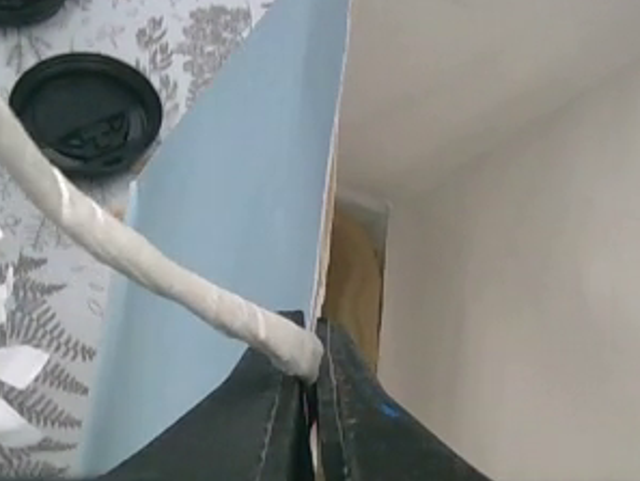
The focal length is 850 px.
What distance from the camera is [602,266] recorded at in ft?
0.873

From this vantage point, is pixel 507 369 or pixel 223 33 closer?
pixel 507 369

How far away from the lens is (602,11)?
0.838 ft

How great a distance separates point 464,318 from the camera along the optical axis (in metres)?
0.302

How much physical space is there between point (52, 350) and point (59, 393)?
2.5cm

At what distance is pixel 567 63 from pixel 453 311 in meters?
0.095

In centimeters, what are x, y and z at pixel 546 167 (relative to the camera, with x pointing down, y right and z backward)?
(-2.5, 7.8, -29.1)

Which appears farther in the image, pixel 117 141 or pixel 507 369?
pixel 117 141

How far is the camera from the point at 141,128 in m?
0.544

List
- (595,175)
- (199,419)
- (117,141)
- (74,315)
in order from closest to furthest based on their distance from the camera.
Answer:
(199,419)
(595,175)
(74,315)
(117,141)

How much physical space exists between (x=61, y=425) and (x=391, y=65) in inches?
11.35

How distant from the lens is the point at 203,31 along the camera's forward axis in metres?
0.602

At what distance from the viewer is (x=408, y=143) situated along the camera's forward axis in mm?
309

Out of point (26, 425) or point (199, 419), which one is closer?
point (199, 419)

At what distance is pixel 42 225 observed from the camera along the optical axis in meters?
0.500

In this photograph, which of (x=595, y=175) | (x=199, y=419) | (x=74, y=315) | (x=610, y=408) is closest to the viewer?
(x=199, y=419)

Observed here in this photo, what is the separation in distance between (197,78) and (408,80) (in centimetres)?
32.6

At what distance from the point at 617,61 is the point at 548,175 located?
0.143 feet

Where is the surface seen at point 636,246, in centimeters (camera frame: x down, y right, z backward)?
(0.2, 9.7, -25.8)

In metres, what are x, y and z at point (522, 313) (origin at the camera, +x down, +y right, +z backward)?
(0.025, 0.068, -0.284)

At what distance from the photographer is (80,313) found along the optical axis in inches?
19.07

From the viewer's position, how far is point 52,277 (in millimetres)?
489
